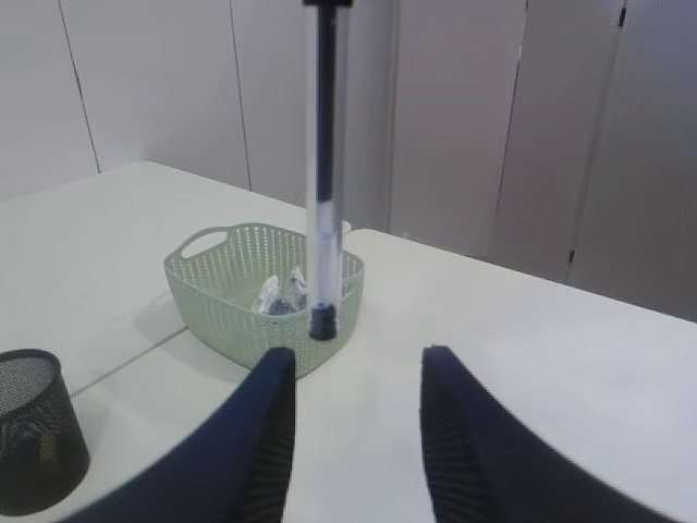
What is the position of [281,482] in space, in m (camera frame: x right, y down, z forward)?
(-0.013, 0.045, 0.102)

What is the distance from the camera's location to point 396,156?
204.6 centimetres

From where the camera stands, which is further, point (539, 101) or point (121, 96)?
point (539, 101)

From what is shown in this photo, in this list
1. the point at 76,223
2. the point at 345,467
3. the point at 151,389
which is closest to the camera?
the point at 345,467

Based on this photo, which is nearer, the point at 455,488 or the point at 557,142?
the point at 455,488

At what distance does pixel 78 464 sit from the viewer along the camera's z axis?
17.79 inches

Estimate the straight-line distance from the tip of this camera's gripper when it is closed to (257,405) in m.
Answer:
0.035

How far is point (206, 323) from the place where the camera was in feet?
1.885

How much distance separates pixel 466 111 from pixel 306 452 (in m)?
1.584

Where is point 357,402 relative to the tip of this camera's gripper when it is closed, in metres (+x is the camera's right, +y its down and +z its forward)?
(0.006, 0.125, 0.410)

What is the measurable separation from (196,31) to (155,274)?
73.5cm

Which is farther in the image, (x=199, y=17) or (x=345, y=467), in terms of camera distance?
(x=199, y=17)

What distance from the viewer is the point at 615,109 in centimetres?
143.9

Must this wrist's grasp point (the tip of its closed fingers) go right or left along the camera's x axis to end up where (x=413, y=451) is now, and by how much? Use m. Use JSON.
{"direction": "right", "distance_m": 0.054}

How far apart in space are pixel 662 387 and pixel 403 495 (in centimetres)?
29.7

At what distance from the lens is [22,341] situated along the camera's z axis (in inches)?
24.94

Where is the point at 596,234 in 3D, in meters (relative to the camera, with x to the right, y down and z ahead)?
(0.732, -0.026, 1.595)

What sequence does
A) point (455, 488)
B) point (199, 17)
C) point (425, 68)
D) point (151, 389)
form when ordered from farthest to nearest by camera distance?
point (425, 68)
point (199, 17)
point (151, 389)
point (455, 488)

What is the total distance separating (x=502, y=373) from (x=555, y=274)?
4.282 feet

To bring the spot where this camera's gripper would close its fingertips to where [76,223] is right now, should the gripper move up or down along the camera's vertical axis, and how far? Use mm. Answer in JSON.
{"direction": "up", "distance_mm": 66}

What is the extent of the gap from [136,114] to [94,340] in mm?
717

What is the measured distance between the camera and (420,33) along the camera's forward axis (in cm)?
180.7

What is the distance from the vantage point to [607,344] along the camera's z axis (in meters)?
0.604

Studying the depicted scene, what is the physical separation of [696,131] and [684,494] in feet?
3.934

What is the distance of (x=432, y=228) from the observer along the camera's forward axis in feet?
6.957

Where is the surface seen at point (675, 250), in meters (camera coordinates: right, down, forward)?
(0.895, 0.017, 1.481)

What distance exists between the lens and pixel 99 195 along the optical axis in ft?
3.413
